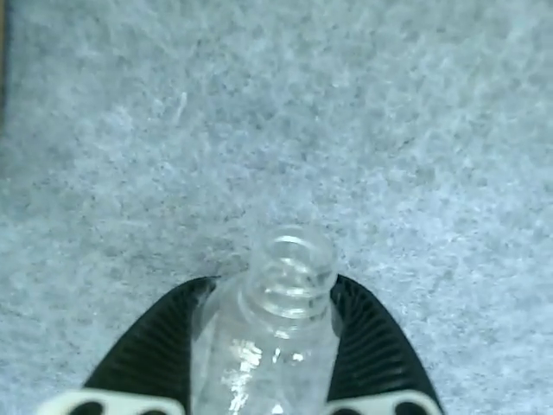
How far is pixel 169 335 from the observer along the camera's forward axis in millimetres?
93

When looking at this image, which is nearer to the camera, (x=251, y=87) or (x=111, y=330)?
(x=251, y=87)

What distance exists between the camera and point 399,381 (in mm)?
81

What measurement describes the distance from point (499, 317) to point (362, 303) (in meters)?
0.079

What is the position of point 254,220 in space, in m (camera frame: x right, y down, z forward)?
(-0.011, 0.004, 0.140)

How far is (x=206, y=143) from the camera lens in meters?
0.127

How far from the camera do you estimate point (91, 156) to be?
0.133 m

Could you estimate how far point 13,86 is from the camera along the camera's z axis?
12.3cm

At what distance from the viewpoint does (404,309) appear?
0.155 metres

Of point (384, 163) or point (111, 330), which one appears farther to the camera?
point (111, 330)

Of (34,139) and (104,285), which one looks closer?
(34,139)

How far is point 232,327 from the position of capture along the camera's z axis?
133 millimetres

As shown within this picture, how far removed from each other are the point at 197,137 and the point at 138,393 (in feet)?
0.254

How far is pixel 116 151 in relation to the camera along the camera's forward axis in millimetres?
131

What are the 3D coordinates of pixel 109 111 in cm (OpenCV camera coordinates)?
(-5.6, -3.1, 12.4)

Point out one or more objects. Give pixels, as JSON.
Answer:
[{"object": "bottle", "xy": [289, 259]}]

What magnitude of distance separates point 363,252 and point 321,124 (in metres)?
0.050

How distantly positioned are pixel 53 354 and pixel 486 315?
0.625 ft
